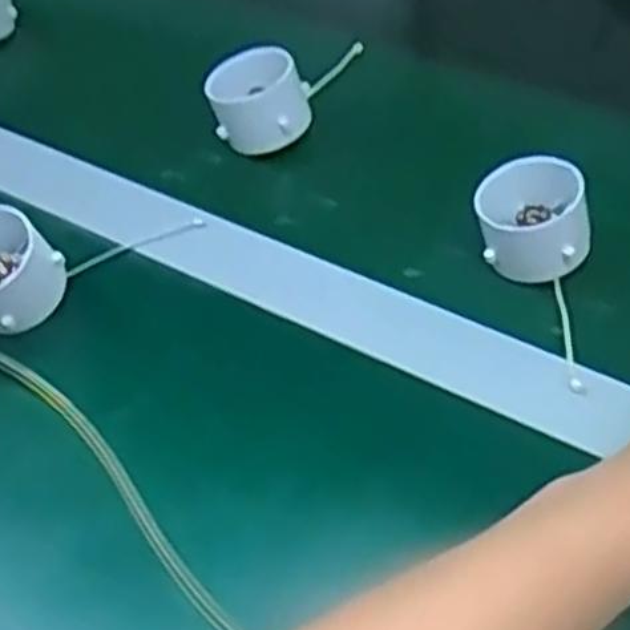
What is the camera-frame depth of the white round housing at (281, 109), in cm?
56.1
